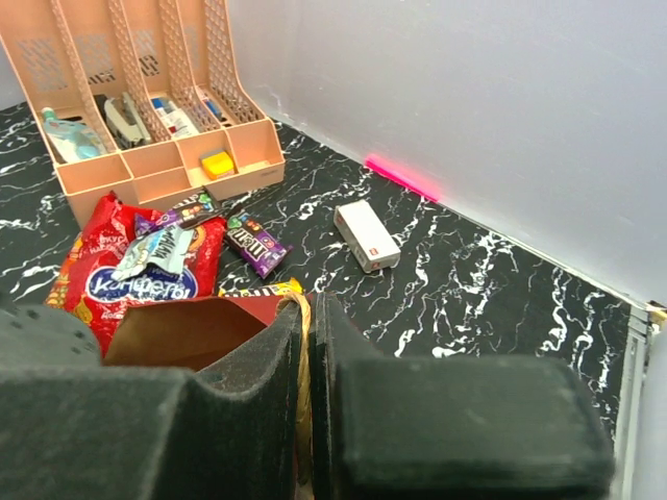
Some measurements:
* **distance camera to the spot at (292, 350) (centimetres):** 10.9
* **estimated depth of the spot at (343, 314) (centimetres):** 12.3
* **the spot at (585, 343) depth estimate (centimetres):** 60.3
